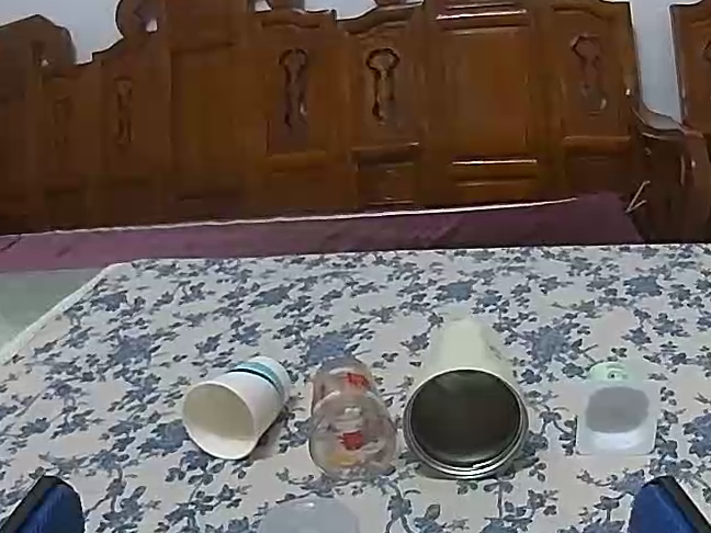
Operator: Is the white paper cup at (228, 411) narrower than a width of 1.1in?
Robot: No
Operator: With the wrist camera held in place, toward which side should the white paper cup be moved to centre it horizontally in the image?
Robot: Right
